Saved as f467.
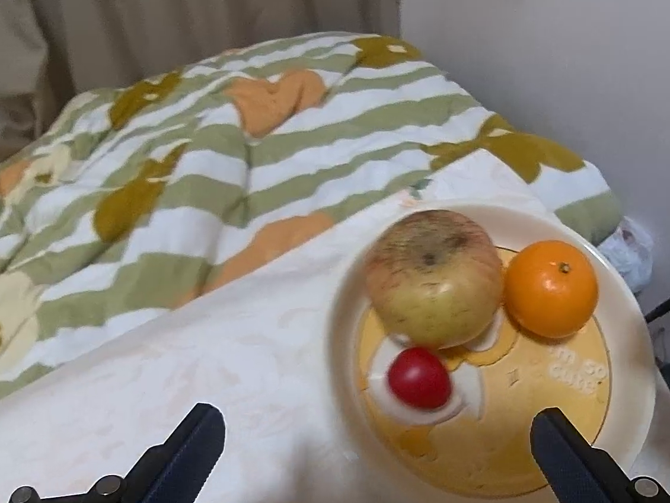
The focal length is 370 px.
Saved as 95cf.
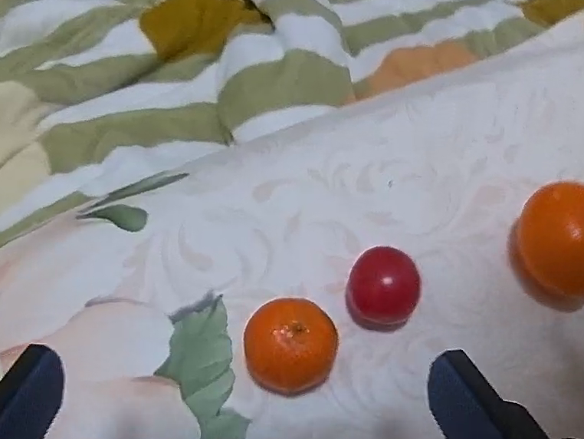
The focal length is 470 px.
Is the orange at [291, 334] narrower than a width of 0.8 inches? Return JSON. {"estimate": false}
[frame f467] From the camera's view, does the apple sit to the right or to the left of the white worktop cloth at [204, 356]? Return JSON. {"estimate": "right"}
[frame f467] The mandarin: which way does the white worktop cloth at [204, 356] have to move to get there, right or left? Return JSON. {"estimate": "right"}
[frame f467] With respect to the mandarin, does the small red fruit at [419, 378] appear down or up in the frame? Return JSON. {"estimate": "down"}
